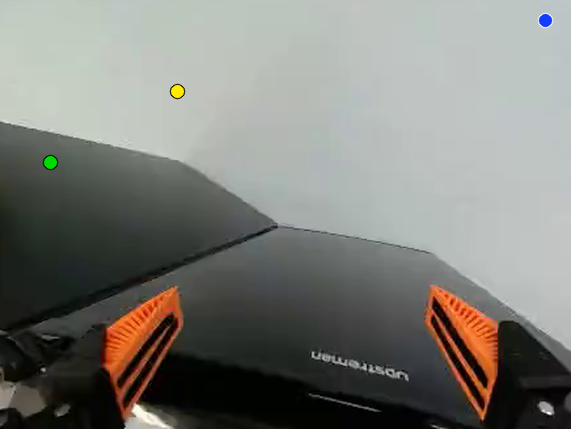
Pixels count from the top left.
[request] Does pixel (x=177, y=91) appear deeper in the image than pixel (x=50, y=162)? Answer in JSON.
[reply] {"estimate": true}
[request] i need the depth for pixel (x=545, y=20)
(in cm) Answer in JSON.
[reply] {"estimate_cm": 81.7}
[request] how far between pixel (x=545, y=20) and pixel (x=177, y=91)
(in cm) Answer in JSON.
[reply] {"estimate_cm": 108.2}
